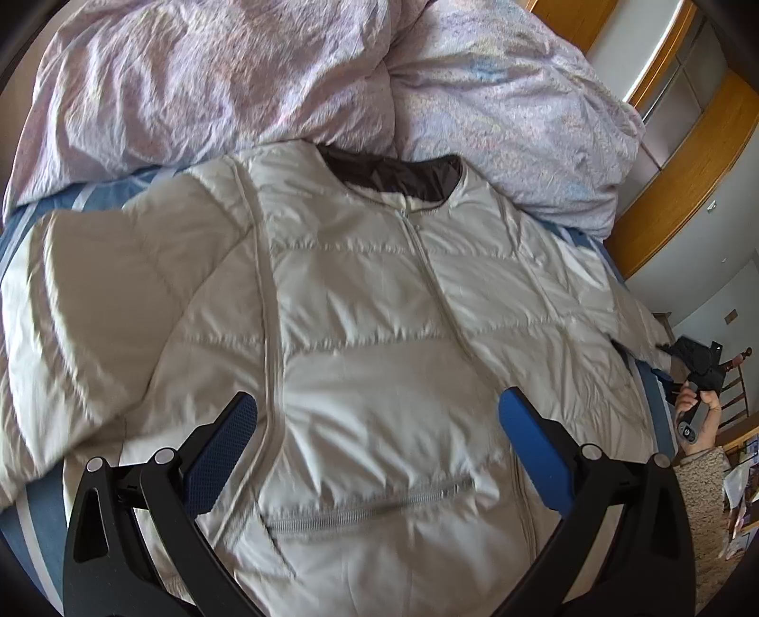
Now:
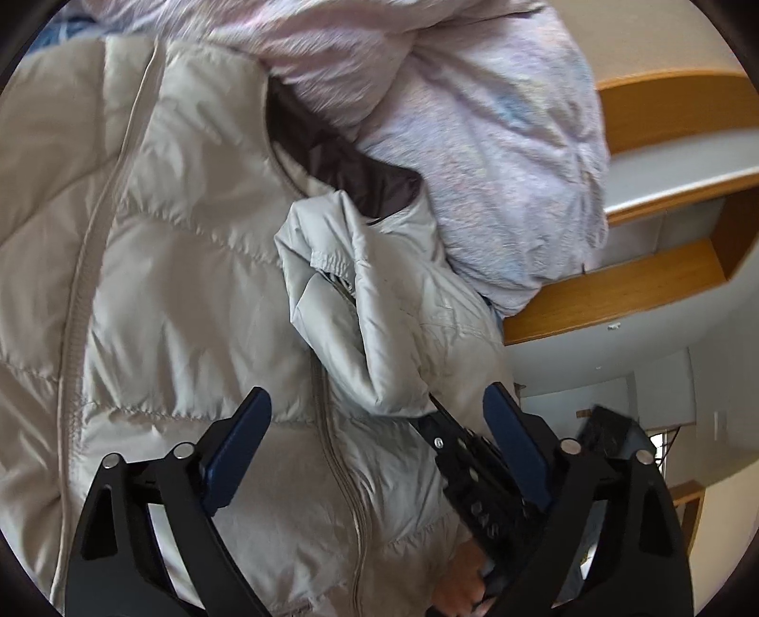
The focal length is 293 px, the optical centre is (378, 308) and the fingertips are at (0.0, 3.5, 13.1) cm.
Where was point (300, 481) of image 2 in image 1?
[442, 367]
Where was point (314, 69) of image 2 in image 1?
[339, 127]
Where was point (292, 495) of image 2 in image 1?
[438, 375]
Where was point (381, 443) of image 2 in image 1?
[505, 341]
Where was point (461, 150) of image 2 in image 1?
[471, 121]
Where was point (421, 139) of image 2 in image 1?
[440, 130]
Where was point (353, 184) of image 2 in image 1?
[412, 184]
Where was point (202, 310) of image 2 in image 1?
[348, 282]
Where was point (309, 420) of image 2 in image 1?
[443, 334]
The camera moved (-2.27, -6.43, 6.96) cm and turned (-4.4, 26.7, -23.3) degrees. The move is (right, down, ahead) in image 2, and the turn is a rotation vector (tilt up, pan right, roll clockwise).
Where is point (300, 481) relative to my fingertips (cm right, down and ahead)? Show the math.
Same point in image 1: (442, 367)
Lens distortion: too large to triangulate
Estimated depth ≈ 12.2 cm
Right of the camera ≈ -3.9 cm
Down from the camera ≈ 8.5 cm
Offset = (right, down, depth) - fingertips = (-3.9, 8.5, 12.2) - (0.0, 3.5, 13.1) = (-3.9, 5.0, -0.9) cm
Between the fingers? no
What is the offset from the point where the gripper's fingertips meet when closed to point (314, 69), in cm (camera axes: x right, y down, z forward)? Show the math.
Same point in image 1: (339, 127)
Lens distortion: too large to triangulate
Estimated depth ≈ 16.3 cm
Right of the camera ≈ -4.8 cm
Down from the camera ≈ -18.1 cm
Offset = (right, down, depth) - fingertips = (-4.8, -18.1, 16.3) - (0.0, 3.5, 13.1) = (-4.8, -21.6, 3.2) cm
Between the fingers? no
